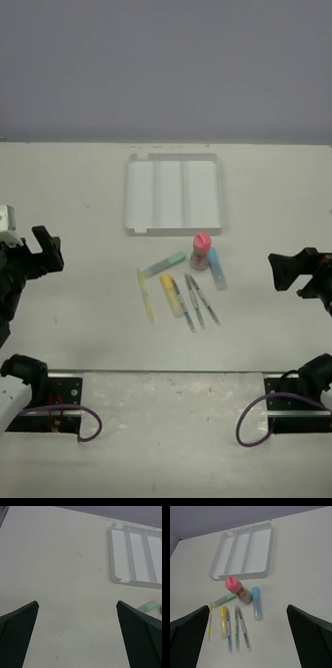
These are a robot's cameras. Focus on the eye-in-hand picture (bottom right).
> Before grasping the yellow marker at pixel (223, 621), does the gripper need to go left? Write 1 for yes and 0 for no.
1
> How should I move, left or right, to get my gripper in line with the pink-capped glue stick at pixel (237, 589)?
left
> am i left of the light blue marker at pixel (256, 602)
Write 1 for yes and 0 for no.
1
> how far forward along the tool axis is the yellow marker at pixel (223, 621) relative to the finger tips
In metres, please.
0.131 metres
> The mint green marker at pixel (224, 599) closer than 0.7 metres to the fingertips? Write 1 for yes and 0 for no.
1
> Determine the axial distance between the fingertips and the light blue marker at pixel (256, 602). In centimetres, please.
17.1 centimetres
